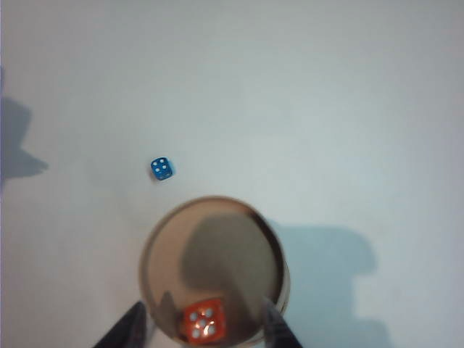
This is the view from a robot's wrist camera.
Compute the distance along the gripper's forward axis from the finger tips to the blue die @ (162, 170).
12.6cm
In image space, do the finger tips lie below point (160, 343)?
nope
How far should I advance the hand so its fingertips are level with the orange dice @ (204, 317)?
1.1cm
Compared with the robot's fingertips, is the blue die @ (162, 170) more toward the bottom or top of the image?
top
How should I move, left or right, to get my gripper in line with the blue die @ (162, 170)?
left
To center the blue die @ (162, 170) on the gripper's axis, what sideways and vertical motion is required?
4.3cm left / 3.2cm down
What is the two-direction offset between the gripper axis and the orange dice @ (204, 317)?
0.3cm left / 2.4cm down
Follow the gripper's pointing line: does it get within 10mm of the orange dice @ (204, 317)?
nope
